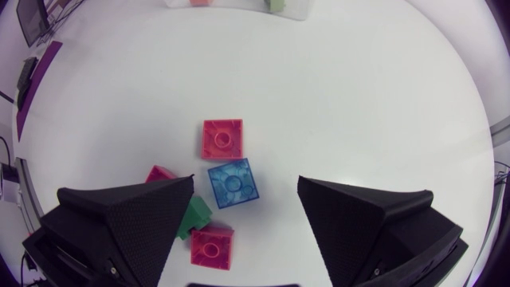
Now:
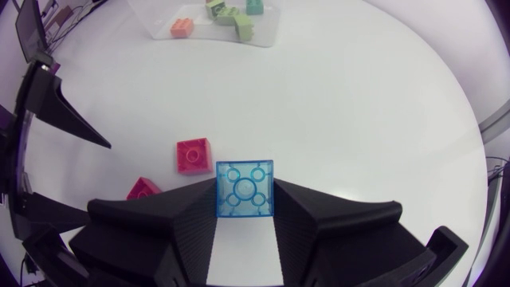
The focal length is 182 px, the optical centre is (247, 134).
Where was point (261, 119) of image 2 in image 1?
[300, 99]
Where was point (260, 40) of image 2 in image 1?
[292, 12]
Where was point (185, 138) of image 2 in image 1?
[213, 118]
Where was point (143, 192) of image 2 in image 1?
[161, 181]
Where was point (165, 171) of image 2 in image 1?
[185, 158]
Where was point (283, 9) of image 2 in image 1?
out of view
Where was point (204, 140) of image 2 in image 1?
[239, 122]
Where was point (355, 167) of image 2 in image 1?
[392, 158]
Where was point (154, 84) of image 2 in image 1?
[170, 55]
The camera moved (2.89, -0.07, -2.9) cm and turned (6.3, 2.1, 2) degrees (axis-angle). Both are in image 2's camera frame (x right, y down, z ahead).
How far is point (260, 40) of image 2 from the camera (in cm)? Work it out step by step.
Same point in image 1: (292, 12)
Lens distortion: too large to triangulate
Estimated depth ~ 25.5 cm
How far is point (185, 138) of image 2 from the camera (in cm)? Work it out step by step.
Same point in image 1: (213, 118)
Lens distortion: small
Without the rotation = (213, 118) rotated by (-6.3, -2.1, -2) degrees = (206, 139)
Parallax in x = 206 - 185 = 21 px
Pixels from centre = 206 - 247 = -41 px
Depth = (focal length * move right - pixels from centre * move ahead) / parallax = (182 * 2.89 - (-41) * (-2.9)) / 21 = (525.98 - 118.9) / 21 = 407.08 / 21 = 19.4 cm
